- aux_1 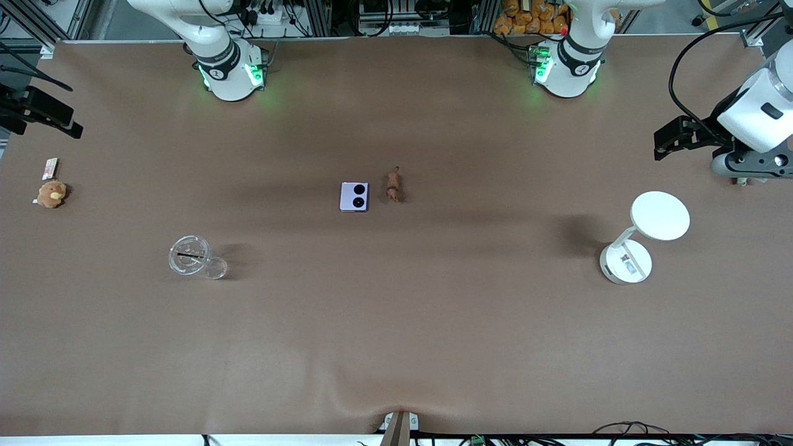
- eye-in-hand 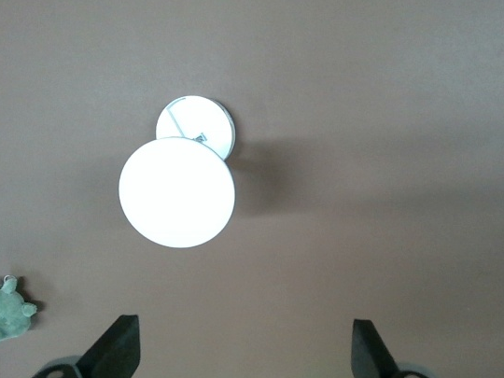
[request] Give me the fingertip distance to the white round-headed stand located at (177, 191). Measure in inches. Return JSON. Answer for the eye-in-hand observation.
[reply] {"value_in": 9.2}
